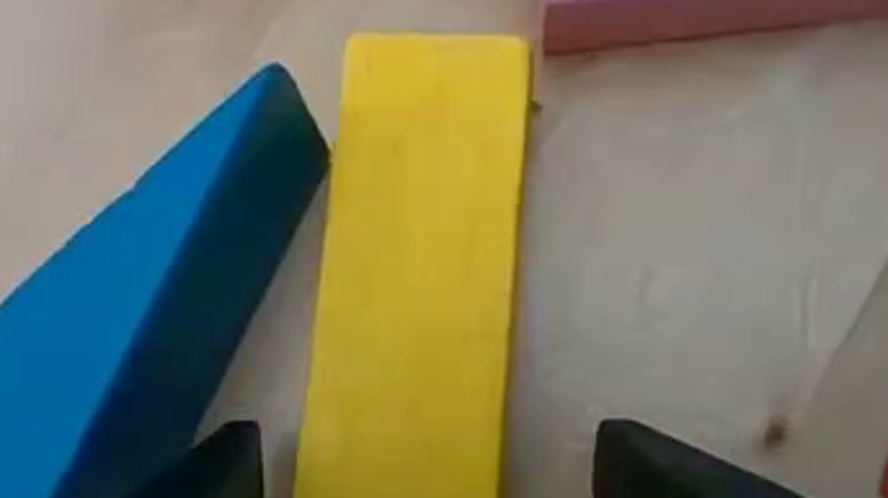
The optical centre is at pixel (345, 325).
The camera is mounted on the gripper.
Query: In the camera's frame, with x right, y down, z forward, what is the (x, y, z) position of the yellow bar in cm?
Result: (0.8, 0.1, 10.4)
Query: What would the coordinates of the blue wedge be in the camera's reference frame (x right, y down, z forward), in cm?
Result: (-2.6, 0.2, 9.5)
